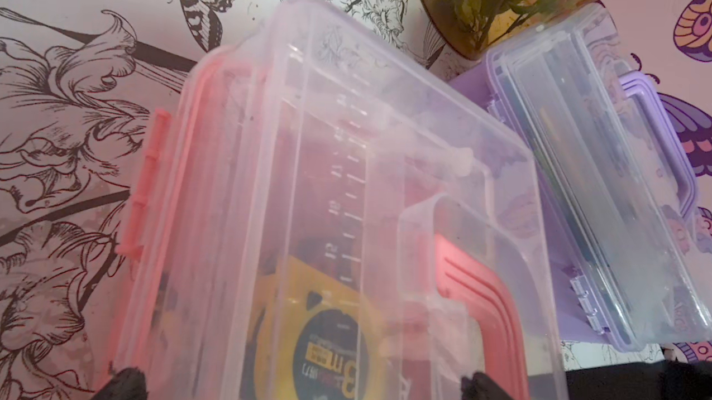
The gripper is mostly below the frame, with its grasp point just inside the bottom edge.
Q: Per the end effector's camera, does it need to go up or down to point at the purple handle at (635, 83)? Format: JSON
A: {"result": "up"}
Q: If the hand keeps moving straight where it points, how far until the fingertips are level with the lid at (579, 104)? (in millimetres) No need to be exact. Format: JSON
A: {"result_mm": 221}
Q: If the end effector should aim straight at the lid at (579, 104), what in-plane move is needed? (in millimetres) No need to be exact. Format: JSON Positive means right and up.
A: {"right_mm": 211, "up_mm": 6}
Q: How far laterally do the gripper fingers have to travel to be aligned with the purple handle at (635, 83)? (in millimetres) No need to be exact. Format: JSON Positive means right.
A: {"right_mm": 279}
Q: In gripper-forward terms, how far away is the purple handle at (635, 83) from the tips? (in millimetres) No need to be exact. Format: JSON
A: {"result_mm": 255}
